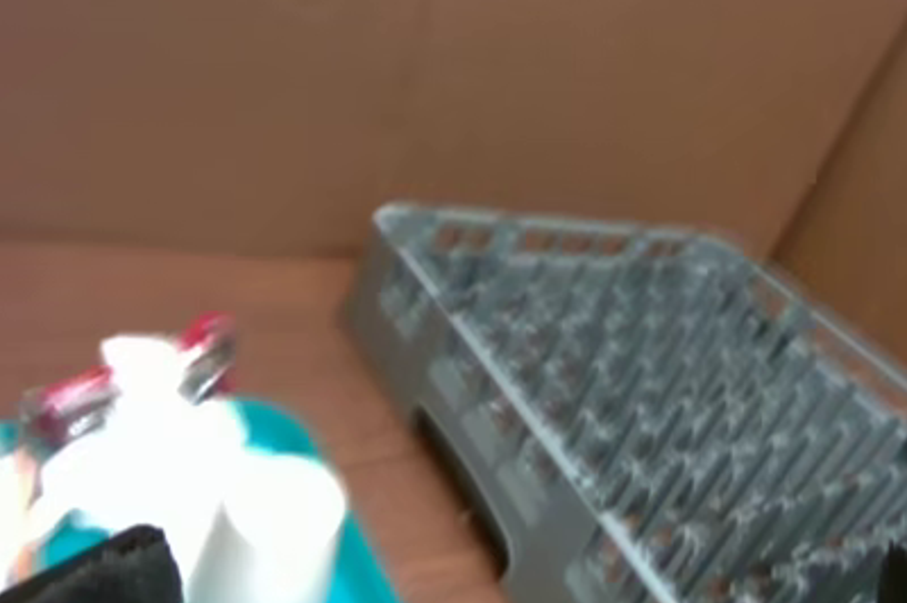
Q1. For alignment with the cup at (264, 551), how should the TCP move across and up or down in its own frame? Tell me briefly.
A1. You'd move 5 inches to the left and 7 inches down.

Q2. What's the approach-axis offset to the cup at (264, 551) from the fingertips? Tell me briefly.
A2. 7 inches from the fingertips.

